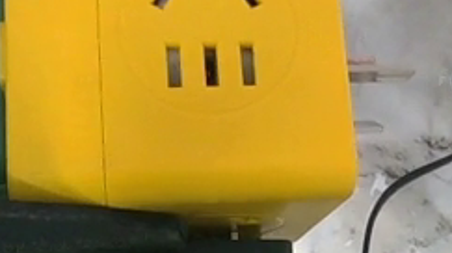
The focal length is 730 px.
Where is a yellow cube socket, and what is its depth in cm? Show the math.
Position in the image: (175, 54)
Edge pixels: (0, 62), (345, 62)
Size in the image = 345 - 0 = 345 px
Physical size ~ 5.7 cm
Depth = focal length * physical size / size in the image = 730 * 5.7 / 345 = 12.1 cm
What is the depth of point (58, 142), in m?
0.117
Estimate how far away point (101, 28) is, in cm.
12.2
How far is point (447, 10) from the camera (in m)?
0.235
